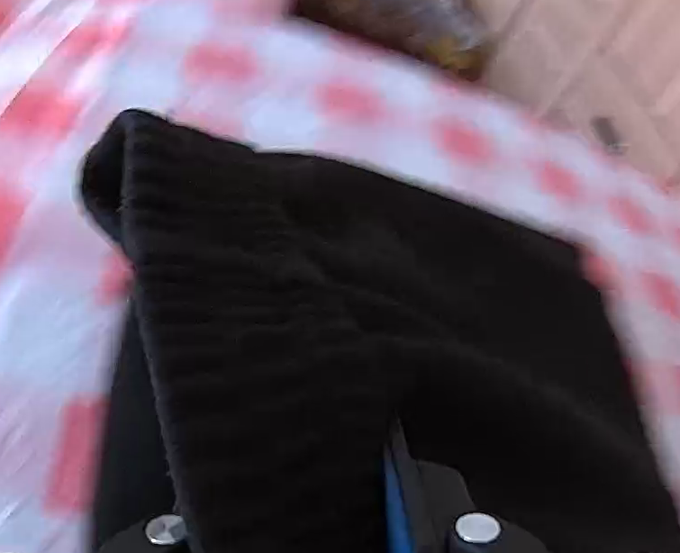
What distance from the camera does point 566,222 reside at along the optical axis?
48.9 cm

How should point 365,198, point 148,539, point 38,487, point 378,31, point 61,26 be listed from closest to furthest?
point 148,539 < point 38,487 < point 365,198 < point 61,26 < point 378,31

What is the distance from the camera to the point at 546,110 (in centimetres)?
119.9

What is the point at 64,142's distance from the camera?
325 mm

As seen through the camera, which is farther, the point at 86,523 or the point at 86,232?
the point at 86,232

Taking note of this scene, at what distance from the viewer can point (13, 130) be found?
0.32m

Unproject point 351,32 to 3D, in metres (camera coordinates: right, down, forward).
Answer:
(0.035, -0.677, 1.439)

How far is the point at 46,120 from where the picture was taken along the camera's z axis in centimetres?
33.3

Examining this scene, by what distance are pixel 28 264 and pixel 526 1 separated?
1493 mm

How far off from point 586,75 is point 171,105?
39.68 inches

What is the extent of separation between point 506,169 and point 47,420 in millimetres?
436

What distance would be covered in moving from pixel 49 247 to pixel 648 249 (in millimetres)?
555

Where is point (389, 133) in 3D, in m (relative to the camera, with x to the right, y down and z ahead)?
(0.042, -0.122, 0.461)

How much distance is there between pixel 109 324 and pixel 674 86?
0.98m

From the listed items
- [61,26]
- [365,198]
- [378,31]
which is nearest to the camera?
[365,198]

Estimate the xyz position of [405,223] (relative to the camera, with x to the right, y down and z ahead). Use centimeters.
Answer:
(3.2, -2.6, 27.2)

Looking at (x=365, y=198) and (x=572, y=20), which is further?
(x=572, y=20)

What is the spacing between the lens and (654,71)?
0.87m

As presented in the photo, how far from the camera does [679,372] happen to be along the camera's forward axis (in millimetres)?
428

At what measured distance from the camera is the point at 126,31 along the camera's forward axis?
421 millimetres

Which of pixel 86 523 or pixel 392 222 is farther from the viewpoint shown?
pixel 392 222

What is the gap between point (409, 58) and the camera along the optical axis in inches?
58.73

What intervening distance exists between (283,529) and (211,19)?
49.1cm
